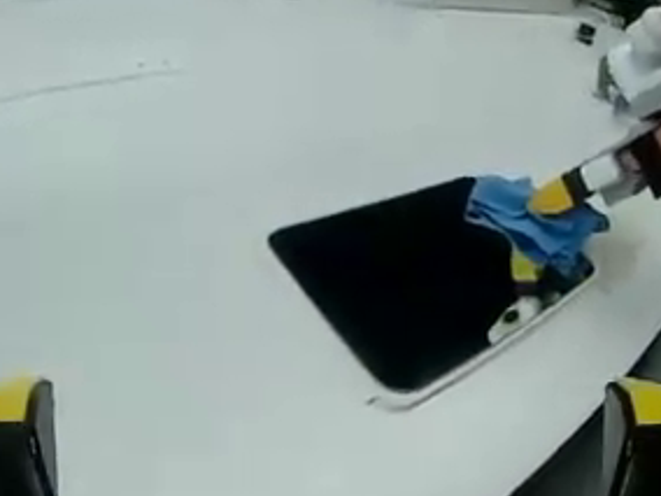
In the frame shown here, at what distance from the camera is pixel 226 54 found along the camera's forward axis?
0.677 meters

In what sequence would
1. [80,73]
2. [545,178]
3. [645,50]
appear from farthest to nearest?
[80,73] → [545,178] → [645,50]

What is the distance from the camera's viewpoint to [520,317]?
1.110 ft

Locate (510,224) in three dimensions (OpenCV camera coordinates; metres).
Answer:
(0.152, -0.017, 0.398)

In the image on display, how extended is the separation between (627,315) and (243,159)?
0.373 metres

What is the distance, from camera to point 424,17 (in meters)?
1.030

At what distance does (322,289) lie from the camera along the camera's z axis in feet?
1.108

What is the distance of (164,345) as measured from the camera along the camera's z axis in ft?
0.944

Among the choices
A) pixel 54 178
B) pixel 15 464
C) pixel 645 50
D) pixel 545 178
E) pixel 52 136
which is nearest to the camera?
pixel 15 464

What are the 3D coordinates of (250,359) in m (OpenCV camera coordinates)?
(-0.048, 0.068, 0.291)

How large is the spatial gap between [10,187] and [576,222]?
49.8 cm

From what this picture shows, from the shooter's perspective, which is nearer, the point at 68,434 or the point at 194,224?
the point at 68,434

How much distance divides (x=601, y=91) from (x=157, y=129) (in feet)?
2.492

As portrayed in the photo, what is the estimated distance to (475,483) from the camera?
0.799 ft

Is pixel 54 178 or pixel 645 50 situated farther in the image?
pixel 54 178

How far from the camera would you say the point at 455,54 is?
81.6cm

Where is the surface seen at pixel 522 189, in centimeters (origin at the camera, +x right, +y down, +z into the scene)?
(17.2, -4.9, 41.7)

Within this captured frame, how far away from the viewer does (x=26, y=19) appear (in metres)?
0.760

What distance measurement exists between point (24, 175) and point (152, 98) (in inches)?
7.81

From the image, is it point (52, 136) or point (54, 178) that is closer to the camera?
point (54, 178)

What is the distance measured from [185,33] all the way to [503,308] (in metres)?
0.667

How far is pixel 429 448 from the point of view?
0.851 ft

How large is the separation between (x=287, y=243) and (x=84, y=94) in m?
0.360
